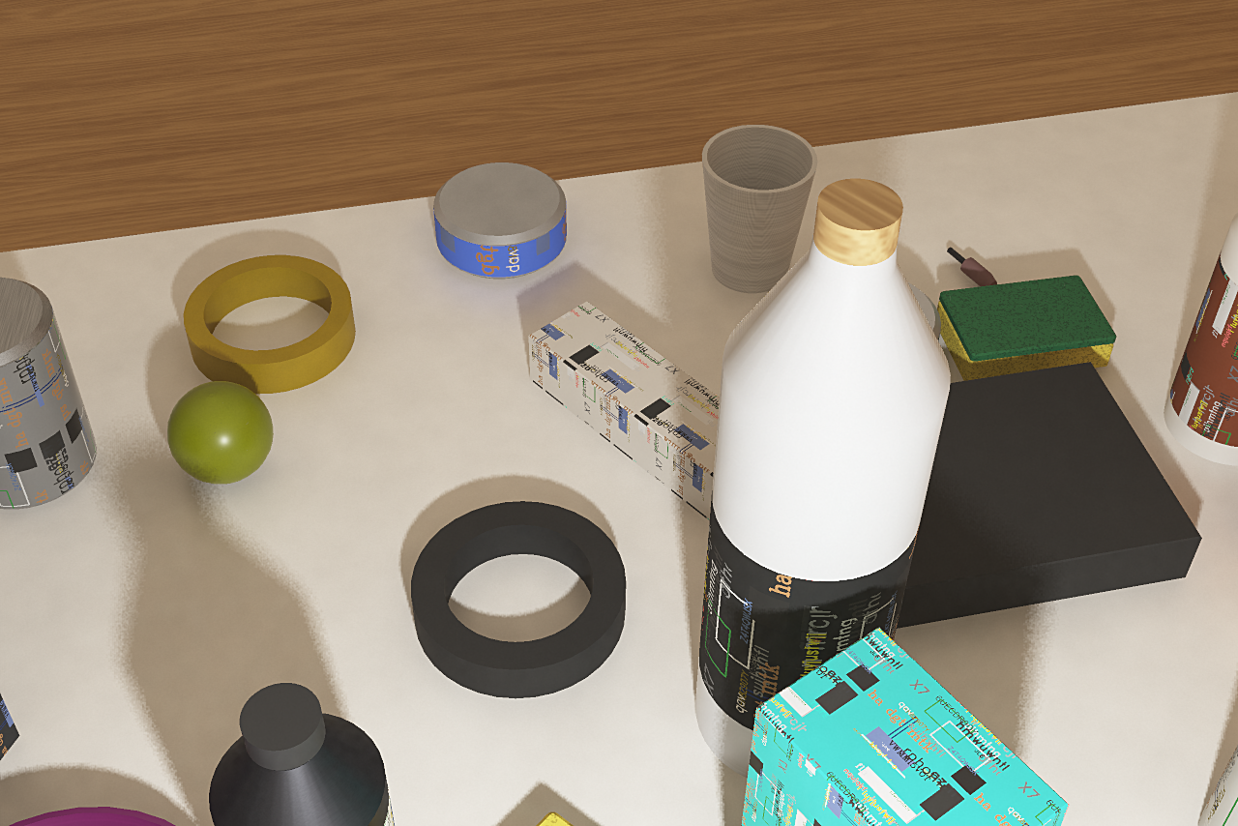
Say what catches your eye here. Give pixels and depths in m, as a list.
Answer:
- box [631, 398]: 0.873 m

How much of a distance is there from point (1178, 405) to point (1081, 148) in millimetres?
280

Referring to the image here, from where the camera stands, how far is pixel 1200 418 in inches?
34.75

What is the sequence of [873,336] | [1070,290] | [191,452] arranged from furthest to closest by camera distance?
1. [1070,290]
2. [191,452]
3. [873,336]

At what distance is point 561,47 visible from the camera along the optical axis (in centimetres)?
232.5

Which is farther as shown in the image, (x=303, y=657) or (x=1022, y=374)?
(x=1022, y=374)

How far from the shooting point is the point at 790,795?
58.8 centimetres

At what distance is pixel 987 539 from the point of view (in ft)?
2.65

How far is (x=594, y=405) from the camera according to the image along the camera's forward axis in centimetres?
89.2

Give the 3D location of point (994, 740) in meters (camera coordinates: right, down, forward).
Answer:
(0.136, 0.119, 0.569)

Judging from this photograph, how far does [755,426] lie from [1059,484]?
30.8 cm

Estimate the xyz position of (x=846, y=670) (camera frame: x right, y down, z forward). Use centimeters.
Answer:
(8.6, 9.7, 59.0)

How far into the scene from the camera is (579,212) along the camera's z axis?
1.05m

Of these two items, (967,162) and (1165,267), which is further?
(967,162)

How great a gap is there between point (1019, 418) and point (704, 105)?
1.43 metres

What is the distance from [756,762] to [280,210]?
1.58 m

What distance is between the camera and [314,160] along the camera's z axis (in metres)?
2.12

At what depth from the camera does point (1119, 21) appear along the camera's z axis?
2394 mm
